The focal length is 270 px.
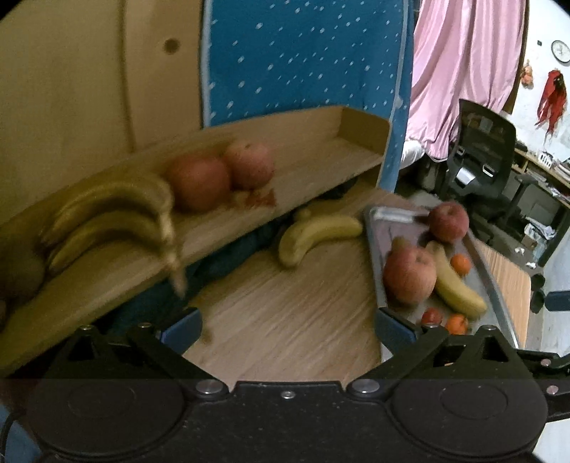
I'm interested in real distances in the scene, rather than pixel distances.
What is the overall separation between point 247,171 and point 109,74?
0.195 metres

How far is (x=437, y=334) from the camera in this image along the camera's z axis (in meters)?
0.082

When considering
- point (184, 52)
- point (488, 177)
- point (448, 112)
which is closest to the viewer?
point (184, 52)

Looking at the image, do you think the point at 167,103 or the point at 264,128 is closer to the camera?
the point at 167,103

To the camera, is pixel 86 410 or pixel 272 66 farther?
pixel 272 66

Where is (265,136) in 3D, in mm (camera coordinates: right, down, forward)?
(-32, -159, 363)

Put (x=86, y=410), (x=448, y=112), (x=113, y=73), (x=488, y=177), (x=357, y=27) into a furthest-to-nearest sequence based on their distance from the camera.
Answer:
(x=448, y=112) → (x=488, y=177) → (x=357, y=27) → (x=113, y=73) → (x=86, y=410)

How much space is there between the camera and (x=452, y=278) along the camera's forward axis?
0.285m

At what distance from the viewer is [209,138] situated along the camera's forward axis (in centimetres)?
29.8

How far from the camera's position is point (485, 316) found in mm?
272

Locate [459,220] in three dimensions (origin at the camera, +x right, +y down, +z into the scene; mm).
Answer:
(263, -39, 346)

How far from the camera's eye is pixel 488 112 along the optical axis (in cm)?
92.4

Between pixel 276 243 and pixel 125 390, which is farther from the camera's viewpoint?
pixel 276 243

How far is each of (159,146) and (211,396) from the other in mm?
276

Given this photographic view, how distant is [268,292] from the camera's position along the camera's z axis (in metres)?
0.293

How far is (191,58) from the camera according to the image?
0.231 m

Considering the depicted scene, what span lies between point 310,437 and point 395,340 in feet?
0.255

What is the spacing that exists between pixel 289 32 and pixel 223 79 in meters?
0.124

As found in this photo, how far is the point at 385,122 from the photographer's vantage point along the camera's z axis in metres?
0.415

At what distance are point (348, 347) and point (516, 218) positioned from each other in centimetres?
194.8

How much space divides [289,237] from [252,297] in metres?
0.088

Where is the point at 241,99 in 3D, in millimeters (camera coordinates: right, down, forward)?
(-63, -201, 323)

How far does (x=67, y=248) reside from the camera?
0.191m
